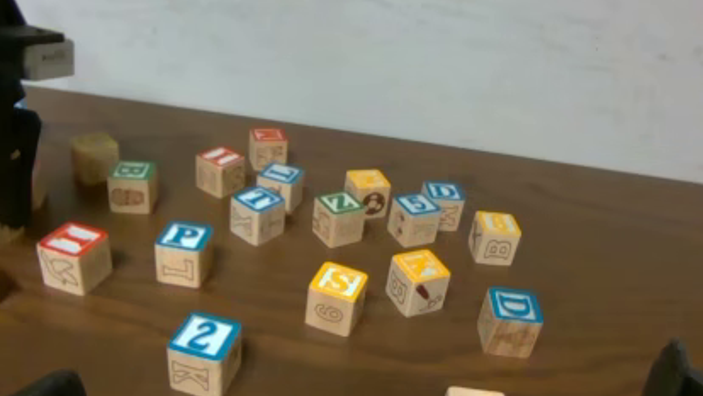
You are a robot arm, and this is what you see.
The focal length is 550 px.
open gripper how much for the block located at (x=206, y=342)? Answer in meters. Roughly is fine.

0.04 meters

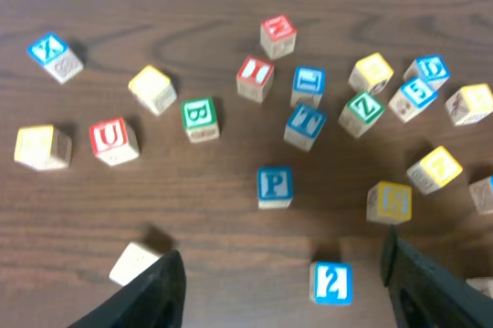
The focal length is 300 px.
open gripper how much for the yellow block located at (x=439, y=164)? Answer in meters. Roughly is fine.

0.03 meters

